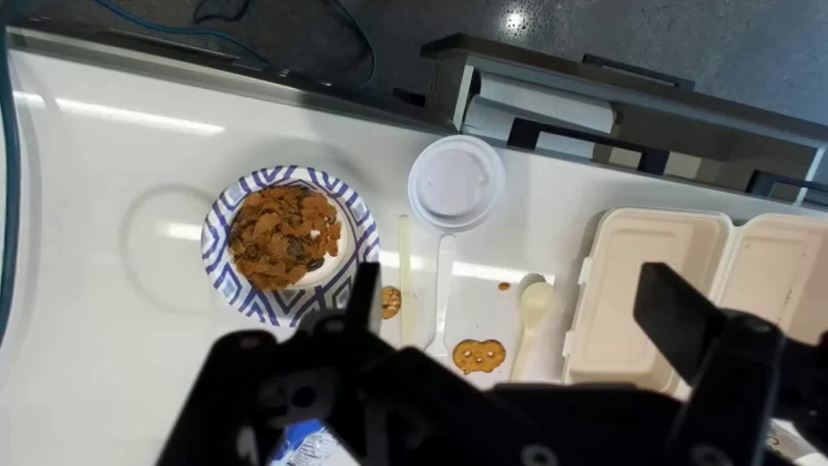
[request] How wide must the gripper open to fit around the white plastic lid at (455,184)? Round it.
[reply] About 9 cm.
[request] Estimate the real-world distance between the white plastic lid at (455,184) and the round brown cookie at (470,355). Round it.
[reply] Around 19 cm.
